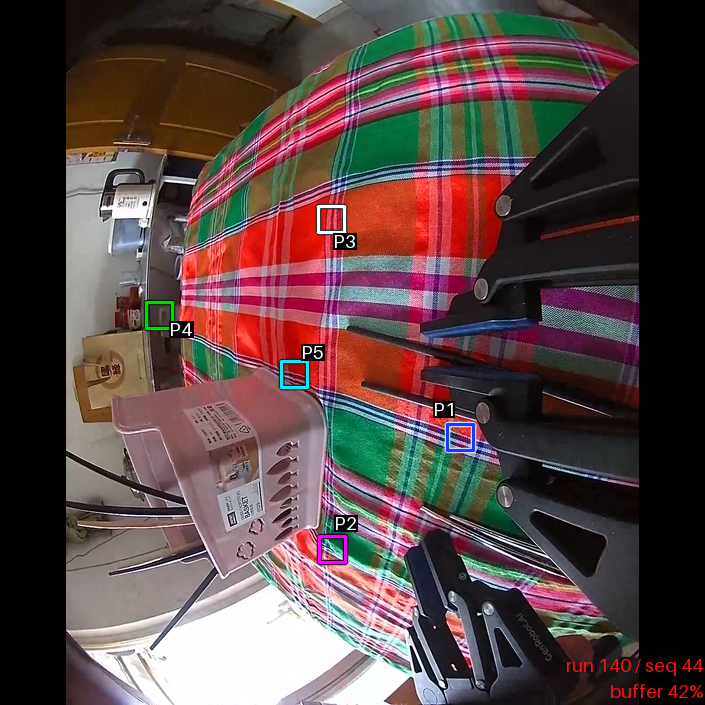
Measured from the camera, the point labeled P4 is 104.5 centimeters away.
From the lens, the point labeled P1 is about 12.5 centimeters away.
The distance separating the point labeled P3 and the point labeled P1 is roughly 14.5 centimeters.
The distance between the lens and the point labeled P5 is 19.6 centimeters.
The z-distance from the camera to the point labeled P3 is 15.4 centimeters.
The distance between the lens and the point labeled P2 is 20.6 centimeters.
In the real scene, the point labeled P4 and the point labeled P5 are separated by 128.4 centimeters, point to point.
